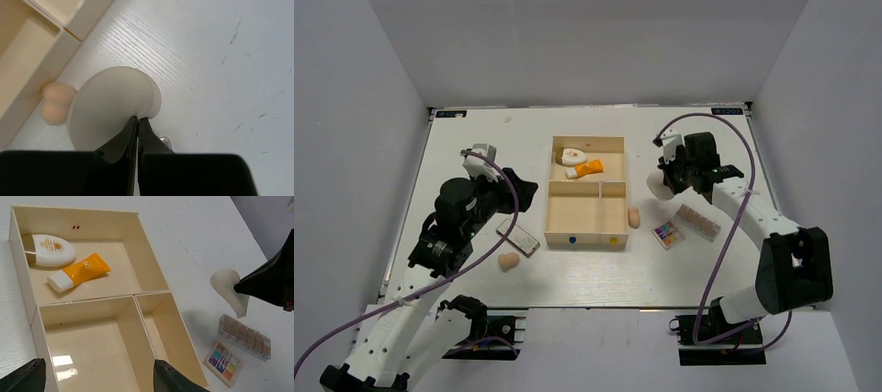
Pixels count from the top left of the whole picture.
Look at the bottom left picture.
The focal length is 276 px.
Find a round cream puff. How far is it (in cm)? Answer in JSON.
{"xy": [229, 286], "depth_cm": 44.8}
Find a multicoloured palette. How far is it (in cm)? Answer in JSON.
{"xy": [222, 363], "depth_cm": 52.8}
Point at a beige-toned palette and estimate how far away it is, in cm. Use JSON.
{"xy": [245, 335], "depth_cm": 57.6}
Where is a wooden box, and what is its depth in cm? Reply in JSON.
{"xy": [33, 313], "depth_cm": 37.5}
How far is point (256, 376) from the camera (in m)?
0.554
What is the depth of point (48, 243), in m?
0.453
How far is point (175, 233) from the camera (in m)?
0.635
